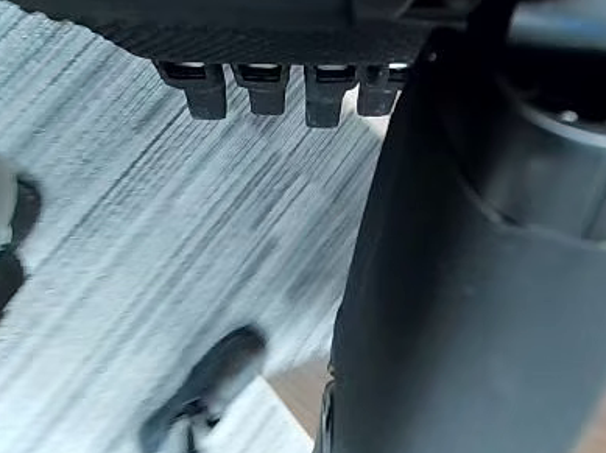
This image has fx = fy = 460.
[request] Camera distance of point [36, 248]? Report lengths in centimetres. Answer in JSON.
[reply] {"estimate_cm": 50.9}
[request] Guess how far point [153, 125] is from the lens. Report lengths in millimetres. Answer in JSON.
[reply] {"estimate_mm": 542}
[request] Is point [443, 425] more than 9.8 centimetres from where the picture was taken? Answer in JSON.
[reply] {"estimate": false}
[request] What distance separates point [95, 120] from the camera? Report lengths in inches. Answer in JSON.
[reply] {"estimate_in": 20.4}
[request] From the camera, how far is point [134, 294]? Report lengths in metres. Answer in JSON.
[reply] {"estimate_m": 0.550}
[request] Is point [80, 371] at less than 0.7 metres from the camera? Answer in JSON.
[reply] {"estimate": true}
